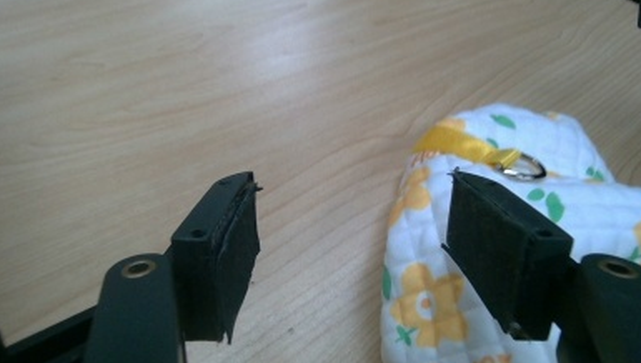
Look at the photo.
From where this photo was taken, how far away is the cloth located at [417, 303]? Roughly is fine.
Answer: 13 centimetres from the camera.
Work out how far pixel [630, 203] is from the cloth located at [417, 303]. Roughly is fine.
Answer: Looks like 9 centimetres.
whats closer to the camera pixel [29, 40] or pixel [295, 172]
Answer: Pixel [295, 172] is closer to the camera.
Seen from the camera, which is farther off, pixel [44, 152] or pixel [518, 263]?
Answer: Pixel [44, 152], by depth.
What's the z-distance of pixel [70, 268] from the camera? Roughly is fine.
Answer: The camera is 17 centimetres from pixel [70, 268].
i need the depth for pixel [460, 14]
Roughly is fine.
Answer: I'd say 33 centimetres.
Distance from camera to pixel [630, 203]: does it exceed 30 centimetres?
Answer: No.
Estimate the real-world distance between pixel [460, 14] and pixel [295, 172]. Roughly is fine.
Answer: Estimated: 24 centimetres.
